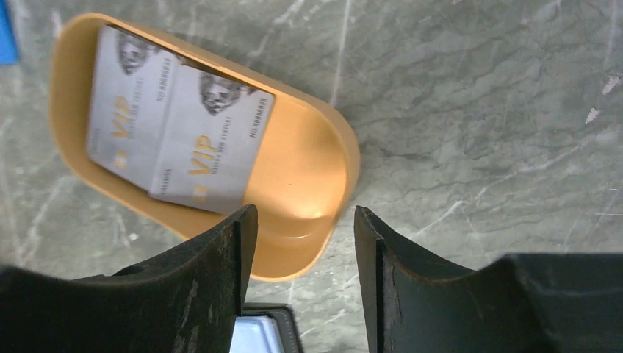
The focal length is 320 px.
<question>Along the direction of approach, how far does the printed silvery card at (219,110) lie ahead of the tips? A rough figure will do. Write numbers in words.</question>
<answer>Sixty-six millimetres.</answer>
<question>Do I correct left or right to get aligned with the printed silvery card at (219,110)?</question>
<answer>Left.</answer>
